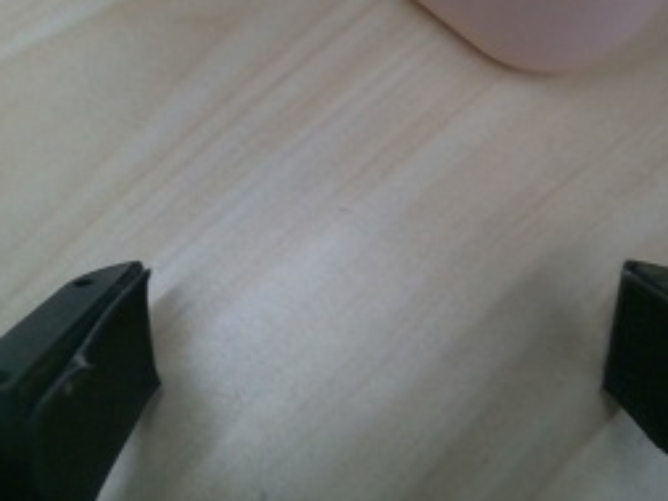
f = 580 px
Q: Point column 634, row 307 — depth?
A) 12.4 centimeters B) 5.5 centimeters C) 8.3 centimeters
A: C)
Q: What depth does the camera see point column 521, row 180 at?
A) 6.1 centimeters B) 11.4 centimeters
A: B)
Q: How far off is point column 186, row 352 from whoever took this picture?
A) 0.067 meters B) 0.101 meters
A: B)
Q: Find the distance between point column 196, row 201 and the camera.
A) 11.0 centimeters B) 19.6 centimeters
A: A)
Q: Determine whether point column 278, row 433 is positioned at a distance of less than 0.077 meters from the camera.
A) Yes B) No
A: B)
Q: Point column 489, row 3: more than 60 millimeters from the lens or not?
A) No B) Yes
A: B)
